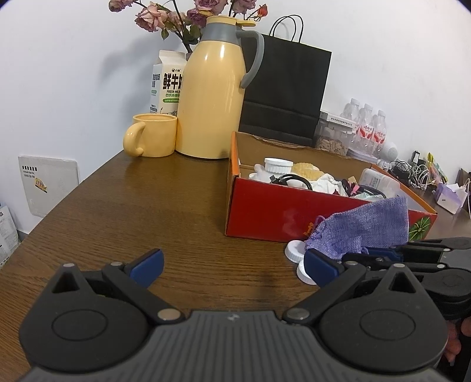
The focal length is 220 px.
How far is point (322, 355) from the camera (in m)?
0.040
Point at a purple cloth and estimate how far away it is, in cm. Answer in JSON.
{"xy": [380, 223], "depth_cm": 19.8}
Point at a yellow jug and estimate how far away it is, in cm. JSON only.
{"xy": [215, 83], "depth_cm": 38.2}
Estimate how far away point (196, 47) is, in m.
0.373
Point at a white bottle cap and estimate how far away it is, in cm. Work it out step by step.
Position in the image: (273, 164)
Edges: (265, 164), (291, 168)
Size in pixels = sqrt((291 - 265)^2 + (168 - 164)^2) = 26 px
Real size ≈ 3.7 cm
Depth = focal length * real size / size in pixels = 220 * 3.7 / 26 = 31.3 cm
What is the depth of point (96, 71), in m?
0.554
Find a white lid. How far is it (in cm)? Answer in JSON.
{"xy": [295, 251], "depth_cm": 21.8}
